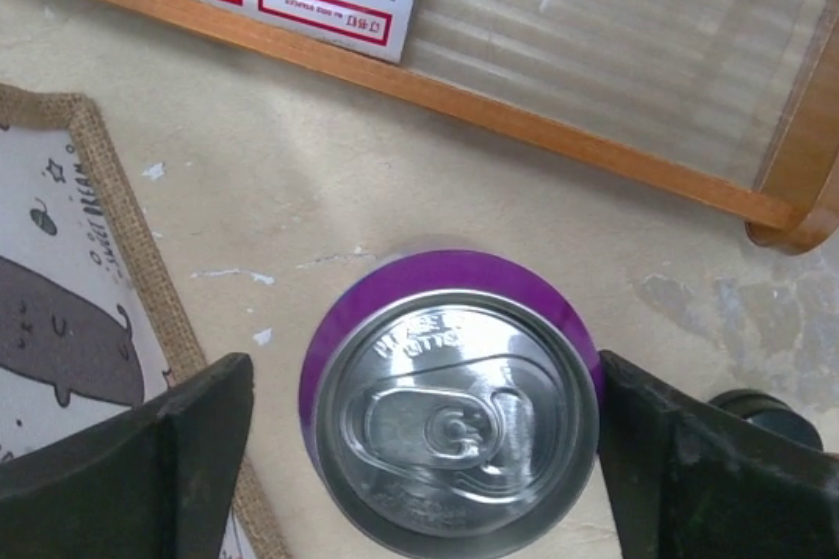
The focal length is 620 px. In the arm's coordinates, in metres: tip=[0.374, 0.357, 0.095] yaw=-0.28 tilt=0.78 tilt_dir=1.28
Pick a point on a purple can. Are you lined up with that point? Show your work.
Purple can: at (453, 432)
Where the gripper would land if lowered straight down: (418, 363)
Error right in the image ≈ 0.006 m
Error up in the image ≈ -0.006 m
Image right, in the arm's axes = (cos(yaw), sin(yaw)) = (cos(-0.28), sin(-0.28)) = (0.961, -0.276)
Image up, in the arm's axes = (-sin(yaw), cos(yaw)) = (0.276, 0.961)
Move = error right × image right + error up × image up = 0.006 × (0.961, -0.276) + (-0.006) × (0.276, 0.961) = (0.004, -0.007) m
Target = tip + move = (0.374, 0.357) + (0.004, -0.007) = (0.378, 0.350) m
Length of the move = √(0.004² + (-0.007)²) = 0.008 m
Lined up (within 0.02 m)? 0.008 < 0.02, so yes
